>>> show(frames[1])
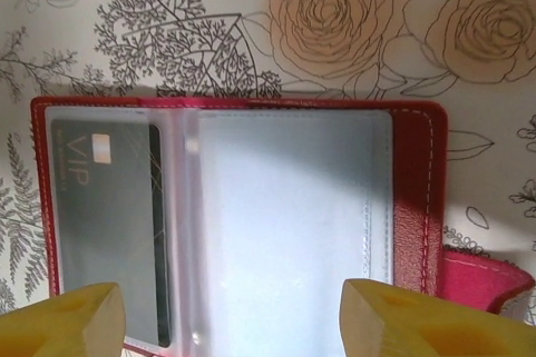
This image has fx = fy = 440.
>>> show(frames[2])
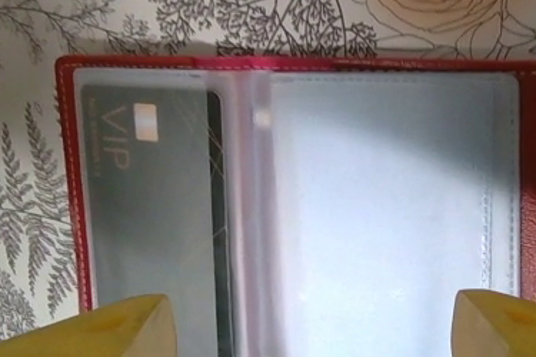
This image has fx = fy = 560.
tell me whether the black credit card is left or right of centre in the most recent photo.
left
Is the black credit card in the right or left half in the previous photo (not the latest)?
left
